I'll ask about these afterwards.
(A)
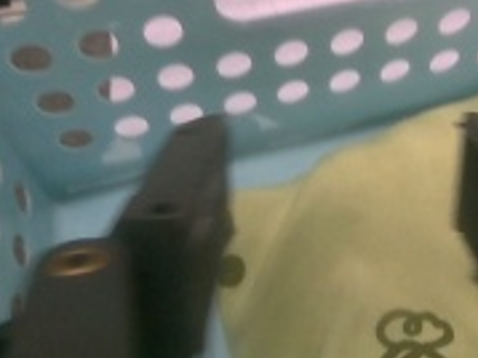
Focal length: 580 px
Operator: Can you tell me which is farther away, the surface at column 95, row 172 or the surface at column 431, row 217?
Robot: surface at column 95, row 172
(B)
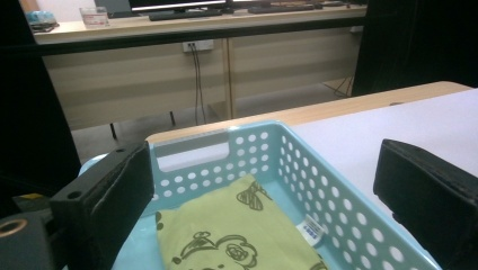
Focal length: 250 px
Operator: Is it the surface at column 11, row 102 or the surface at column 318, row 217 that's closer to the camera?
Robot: surface at column 318, row 217
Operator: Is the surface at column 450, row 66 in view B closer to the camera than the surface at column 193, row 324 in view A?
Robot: Nope.
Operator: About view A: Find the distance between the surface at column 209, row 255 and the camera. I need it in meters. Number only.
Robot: 0.086
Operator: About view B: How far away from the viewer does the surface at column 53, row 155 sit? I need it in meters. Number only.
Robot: 1.031
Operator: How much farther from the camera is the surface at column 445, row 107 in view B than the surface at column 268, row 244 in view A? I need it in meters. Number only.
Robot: 0.352
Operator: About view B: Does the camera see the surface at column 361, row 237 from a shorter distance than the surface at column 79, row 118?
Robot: Yep.
